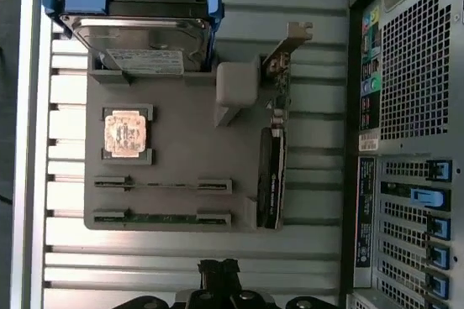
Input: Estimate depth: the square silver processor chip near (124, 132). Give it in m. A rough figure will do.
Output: ~0.35 m
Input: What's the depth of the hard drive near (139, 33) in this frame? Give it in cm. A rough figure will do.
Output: ~23 cm
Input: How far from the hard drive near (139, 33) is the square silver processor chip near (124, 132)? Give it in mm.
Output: ~137 mm
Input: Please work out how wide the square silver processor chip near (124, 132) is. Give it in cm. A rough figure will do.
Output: ~4 cm
